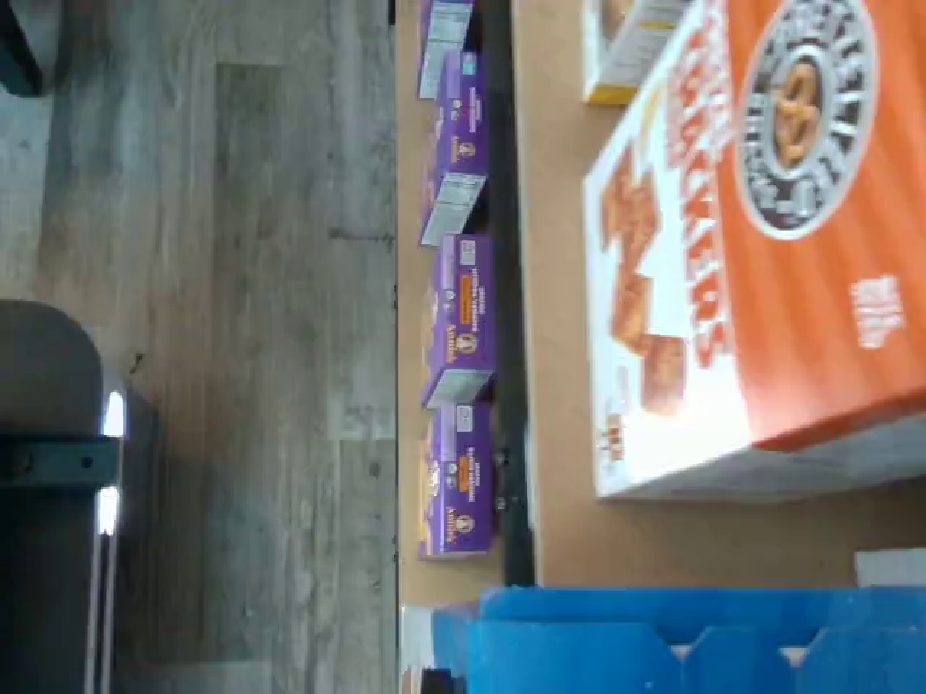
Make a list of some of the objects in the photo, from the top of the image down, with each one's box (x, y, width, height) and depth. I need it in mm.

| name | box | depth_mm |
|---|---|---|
| orange pretzel box | [583, 0, 343, 502] | 218 |
| white and yellow box | [583, 0, 107, 106] | 345 |
| purple snack box | [420, 51, 69, 195] | 888 |
| purple snack box | [422, 236, 73, 172] | 830 |
| purple snack box | [420, 403, 73, 157] | 801 |

